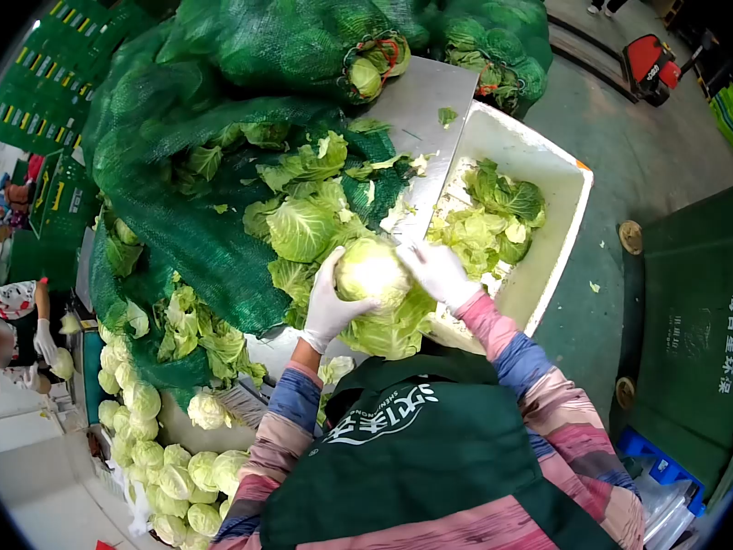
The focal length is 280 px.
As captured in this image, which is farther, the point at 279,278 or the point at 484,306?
the point at 279,278

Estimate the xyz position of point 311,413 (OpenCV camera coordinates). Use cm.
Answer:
(-8.1, 20.3, 37.0)

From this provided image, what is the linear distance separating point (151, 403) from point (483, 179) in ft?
4.283

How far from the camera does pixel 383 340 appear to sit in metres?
0.562

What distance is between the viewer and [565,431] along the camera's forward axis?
210mm

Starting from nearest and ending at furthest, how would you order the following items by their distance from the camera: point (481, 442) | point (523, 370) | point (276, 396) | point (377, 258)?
point (481, 442)
point (523, 370)
point (276, 396)
point (377, 258)

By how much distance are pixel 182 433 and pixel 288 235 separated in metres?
0.744

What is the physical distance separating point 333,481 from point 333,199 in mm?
505

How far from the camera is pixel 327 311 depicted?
0.419 meters

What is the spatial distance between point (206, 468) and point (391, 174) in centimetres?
87.7

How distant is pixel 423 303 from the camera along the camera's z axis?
0.544m

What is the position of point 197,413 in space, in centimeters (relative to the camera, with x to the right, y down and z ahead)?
(-42.8, 34.9, 55.2)

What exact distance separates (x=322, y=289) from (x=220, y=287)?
10.47 inches

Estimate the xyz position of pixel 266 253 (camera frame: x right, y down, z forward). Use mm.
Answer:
(-216, -47, 582)

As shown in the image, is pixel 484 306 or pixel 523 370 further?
pixel 484 306

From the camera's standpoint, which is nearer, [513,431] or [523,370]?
[513,431]

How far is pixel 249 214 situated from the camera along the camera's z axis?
62.7 centimetres

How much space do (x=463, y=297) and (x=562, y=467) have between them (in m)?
0.273

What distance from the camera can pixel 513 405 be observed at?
233 mm

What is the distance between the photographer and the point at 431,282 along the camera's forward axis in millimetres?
403

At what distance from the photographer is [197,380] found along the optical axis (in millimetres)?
573

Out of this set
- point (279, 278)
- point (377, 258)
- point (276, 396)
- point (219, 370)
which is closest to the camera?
point (276, 396)

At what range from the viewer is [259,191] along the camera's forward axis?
627mm
